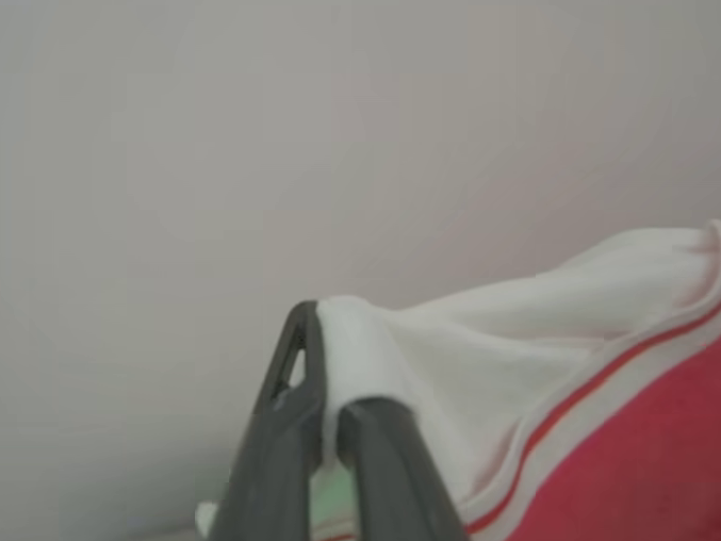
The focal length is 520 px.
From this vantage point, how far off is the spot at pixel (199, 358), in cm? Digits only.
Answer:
38.6
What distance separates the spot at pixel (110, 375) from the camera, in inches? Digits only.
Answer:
15.2
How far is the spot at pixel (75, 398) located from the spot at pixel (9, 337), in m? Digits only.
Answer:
0.067
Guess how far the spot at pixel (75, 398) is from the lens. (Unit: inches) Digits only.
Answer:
15.4
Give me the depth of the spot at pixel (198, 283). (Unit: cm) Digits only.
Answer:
36.9
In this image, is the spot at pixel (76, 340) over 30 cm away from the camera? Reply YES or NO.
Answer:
YES
